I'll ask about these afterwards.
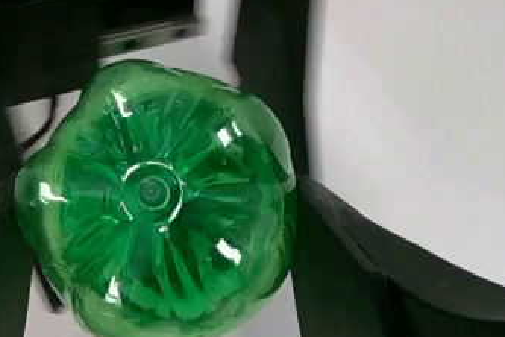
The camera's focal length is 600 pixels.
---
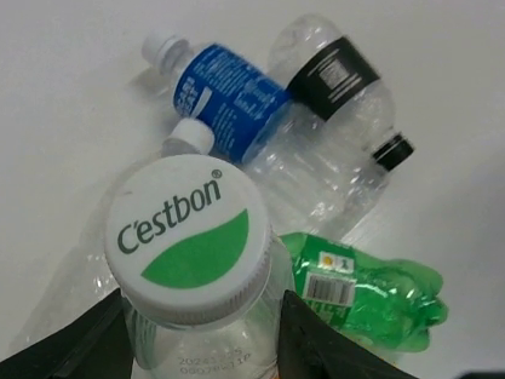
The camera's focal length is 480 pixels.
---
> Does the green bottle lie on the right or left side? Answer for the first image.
left
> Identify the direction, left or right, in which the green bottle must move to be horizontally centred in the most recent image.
left
